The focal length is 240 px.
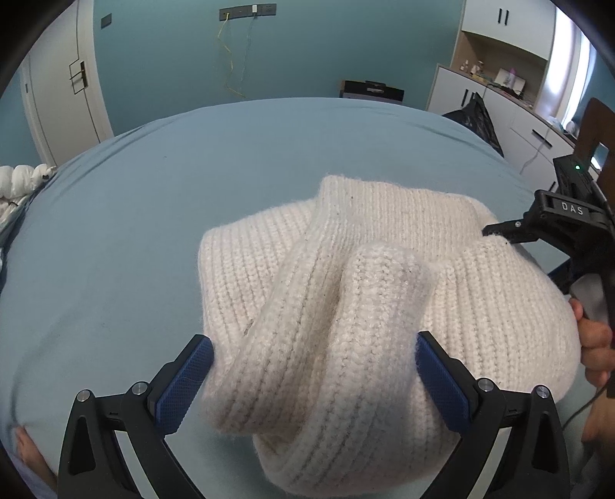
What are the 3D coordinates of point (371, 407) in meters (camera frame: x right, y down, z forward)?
(0.026, 0.060, 0.086)

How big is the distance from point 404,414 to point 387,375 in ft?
0.08

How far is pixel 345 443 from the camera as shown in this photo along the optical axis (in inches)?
3.13

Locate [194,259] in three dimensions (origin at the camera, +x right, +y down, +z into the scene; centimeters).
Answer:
(-13.1, -0.8, 24.8)

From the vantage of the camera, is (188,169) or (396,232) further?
(188,169)

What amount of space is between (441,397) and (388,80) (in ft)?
6.13

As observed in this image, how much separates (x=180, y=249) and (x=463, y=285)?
28.2 centimetres

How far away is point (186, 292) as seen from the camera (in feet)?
0.74

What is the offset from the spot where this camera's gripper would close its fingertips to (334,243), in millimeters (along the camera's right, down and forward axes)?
(14, -47, 1)

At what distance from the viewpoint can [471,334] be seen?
104 millimetres

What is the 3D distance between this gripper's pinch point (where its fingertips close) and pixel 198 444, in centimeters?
15.3

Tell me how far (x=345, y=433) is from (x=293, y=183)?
12.64 inches

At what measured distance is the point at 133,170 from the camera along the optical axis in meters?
0.36

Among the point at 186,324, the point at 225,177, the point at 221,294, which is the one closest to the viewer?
the point at 221,294

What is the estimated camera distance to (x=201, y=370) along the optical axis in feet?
0.31

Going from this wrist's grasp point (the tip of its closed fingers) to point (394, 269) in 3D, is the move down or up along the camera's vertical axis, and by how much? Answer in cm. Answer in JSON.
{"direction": "up", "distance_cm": 3.3}

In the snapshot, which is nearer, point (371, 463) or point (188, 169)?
point (371, 463)

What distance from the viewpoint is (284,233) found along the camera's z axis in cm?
14.6

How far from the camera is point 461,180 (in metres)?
0.41

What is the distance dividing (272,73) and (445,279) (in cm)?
156.6

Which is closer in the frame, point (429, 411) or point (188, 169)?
point (429, 411)

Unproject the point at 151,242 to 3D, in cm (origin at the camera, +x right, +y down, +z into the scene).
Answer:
(-20.4, -3.0, 25.6)

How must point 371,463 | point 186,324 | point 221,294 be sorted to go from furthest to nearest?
point 186,324
point 221,294
point 371,463

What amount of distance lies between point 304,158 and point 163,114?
1.39 metres

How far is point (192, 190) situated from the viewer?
317 millimetres

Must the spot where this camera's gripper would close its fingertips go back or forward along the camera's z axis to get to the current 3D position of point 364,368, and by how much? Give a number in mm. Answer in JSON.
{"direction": "back", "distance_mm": 37}

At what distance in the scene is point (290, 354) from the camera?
3.92 inches
